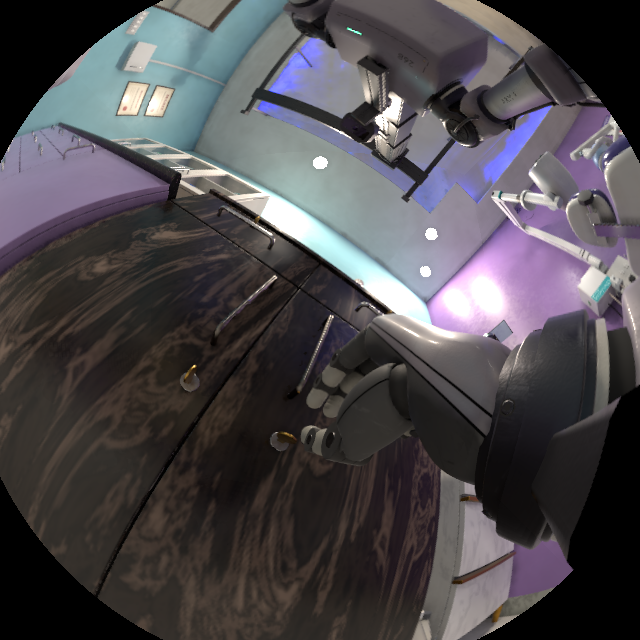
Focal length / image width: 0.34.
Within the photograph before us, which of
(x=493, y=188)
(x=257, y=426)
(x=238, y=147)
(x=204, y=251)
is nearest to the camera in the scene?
(x=257, y=426)

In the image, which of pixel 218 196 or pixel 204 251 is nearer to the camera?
pixel 204 251

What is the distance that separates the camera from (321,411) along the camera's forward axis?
26.0 centimetres

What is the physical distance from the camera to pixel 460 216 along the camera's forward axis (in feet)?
5.637

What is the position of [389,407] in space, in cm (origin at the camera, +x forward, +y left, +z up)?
(6.9, -2.5, -3.1)

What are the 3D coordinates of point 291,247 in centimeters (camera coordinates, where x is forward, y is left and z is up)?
(51.4, 7.1, 18.2)

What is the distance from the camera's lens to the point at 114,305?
17.9cm

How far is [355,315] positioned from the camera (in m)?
0.463

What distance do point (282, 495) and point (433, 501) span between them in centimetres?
26.7

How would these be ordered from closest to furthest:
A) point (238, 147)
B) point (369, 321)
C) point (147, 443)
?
point (147, 443)
point (369, 321)
point (238, 147)

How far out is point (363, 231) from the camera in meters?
2.134

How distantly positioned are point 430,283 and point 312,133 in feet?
7.203

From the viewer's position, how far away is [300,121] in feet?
5.578

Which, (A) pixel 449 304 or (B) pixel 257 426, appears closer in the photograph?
(B) pixel 257 426

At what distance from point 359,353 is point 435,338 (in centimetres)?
7.4

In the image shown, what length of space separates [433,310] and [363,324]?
1.993 metres

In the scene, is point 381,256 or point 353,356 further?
point 381,256

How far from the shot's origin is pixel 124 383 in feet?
0.474

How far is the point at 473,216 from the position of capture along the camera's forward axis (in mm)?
1663

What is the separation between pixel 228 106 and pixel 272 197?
157.9 cm

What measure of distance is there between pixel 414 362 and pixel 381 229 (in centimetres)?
230.7

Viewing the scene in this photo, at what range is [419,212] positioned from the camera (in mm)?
1848

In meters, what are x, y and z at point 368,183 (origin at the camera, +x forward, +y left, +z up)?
(1.836, -0.491, 1.382)
